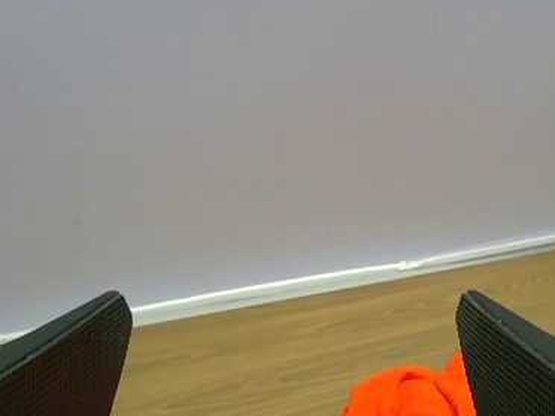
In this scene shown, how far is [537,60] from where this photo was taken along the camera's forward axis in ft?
2.349

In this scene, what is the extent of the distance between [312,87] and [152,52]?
0.585ft

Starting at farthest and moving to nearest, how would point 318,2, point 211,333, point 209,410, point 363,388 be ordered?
point 211,333, point 318,2, point 209,410, point 363,388

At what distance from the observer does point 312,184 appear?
730 mm

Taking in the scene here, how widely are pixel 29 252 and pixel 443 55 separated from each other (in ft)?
1.767

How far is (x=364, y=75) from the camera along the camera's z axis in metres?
0.679

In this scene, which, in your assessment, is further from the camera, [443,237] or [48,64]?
[443,237]

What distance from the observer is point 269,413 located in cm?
58.1

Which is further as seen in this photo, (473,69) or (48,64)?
(473,69)

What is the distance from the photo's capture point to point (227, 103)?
663 millimetres

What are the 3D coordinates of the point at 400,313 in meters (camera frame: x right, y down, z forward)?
(0.152, 0.131, 0.709)

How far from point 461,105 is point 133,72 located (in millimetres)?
392

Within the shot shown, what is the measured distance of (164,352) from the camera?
0.673m

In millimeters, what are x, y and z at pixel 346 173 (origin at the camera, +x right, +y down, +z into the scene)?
(88, -43, 733)

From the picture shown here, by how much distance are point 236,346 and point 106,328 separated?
0.554 metres

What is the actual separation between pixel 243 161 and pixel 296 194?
0.081 metres

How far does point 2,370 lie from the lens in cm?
9.5

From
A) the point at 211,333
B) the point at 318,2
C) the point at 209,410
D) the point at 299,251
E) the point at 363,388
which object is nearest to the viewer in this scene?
the point at 363,388

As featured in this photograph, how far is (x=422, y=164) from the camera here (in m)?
0.750

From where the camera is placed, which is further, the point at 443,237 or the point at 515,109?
the point at 443,237

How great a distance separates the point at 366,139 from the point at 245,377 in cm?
31.7

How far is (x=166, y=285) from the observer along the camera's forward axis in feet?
2.462

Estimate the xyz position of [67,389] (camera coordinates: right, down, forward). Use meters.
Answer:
(-0.041, 0.036, 0.115)
